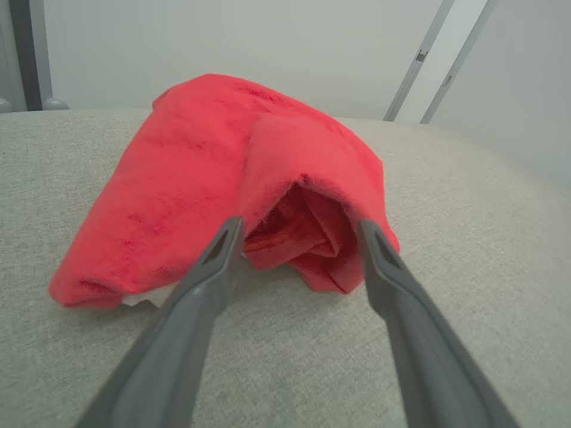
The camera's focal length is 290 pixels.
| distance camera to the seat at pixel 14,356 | 11.6 cm |
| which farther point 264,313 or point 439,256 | Point 439,256 |
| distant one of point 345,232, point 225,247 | Point 345,232 |
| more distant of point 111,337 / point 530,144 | Point 530,144 |
